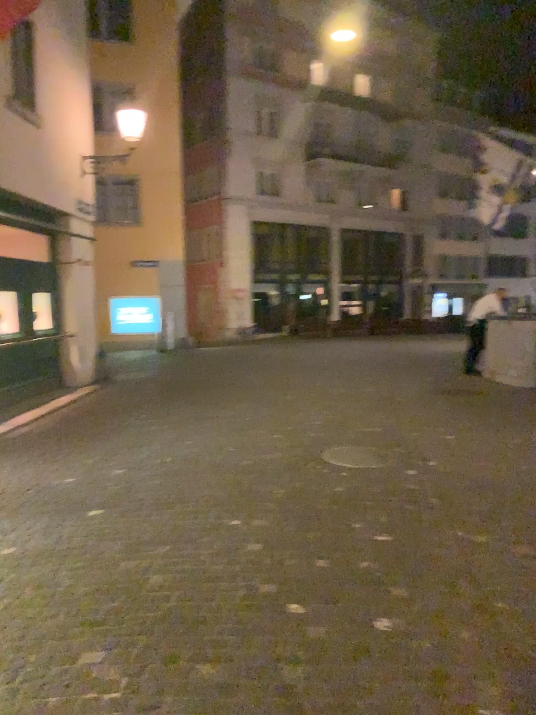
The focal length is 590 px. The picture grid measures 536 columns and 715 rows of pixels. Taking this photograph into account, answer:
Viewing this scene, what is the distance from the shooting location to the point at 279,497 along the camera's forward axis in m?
4.49

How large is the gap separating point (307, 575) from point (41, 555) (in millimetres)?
1654

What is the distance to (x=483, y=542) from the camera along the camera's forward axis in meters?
3.73

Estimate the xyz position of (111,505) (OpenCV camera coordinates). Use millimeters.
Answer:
(-1157, 1162, 4426)

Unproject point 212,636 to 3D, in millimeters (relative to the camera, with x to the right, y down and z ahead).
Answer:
(-248, 1300, 2688)

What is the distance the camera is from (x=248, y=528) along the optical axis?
393cm

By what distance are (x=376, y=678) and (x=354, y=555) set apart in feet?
3.67

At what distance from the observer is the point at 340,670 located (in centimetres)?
246

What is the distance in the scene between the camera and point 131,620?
112 inches

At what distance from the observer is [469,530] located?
3.90m

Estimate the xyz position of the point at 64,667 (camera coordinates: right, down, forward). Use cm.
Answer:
(-85, 134, 250)

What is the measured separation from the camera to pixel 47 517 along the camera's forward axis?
170 inches

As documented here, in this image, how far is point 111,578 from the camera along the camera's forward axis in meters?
3.30

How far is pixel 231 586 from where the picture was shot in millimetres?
3150
